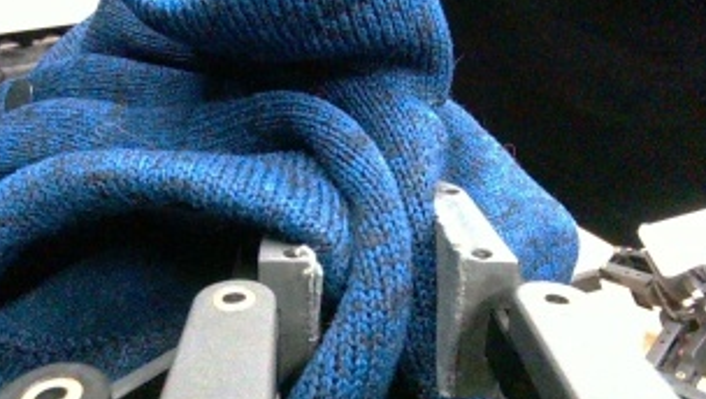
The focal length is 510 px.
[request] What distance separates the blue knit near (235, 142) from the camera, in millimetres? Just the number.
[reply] 97
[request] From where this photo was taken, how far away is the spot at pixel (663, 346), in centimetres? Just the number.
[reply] 41.6
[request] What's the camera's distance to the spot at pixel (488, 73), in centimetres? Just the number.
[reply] 139.0
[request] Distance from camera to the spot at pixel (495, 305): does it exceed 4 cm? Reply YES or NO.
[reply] YES
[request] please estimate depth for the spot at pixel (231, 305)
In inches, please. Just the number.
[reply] 2.7
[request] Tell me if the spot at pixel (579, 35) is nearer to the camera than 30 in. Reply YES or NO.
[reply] NO
